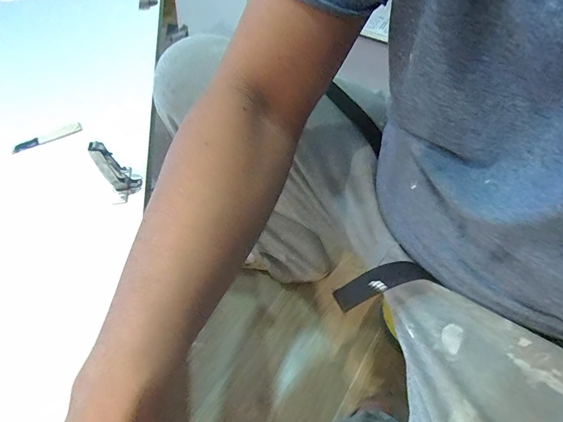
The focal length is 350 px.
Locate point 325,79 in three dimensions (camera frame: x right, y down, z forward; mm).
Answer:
(34, -101, 271)

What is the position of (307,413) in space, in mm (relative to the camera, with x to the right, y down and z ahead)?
(46, 354, 614)

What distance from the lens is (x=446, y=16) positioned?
204 millimetres

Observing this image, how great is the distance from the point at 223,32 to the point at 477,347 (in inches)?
58.05

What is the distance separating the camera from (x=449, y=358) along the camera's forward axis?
28.1cm

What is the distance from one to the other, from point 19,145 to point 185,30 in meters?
0.91

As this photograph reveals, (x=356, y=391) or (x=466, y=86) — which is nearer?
(x=466, y=86)

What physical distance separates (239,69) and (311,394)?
58.0cm

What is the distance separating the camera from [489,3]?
7.72 inches

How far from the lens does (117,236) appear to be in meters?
0.83

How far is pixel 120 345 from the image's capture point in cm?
18.4

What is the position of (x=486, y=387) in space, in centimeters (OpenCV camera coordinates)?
(14.7, 12.7, 25.2)

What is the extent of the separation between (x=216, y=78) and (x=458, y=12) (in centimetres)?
16.4

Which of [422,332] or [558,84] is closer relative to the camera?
[558,84]

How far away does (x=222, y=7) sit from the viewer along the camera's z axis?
1361 mm

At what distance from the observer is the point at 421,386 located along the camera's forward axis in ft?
0.90

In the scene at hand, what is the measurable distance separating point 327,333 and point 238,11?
4.412 feet

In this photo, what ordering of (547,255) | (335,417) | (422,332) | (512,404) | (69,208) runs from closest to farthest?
(547,255), (512,404), (422,332), (335,417), (69,208)

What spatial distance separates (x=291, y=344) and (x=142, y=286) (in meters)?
0.54

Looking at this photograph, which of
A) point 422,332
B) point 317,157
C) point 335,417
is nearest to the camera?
point 422,332

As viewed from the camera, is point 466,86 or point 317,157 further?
point 317,157

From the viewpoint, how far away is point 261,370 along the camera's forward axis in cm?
65.7

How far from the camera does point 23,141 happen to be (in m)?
0.51
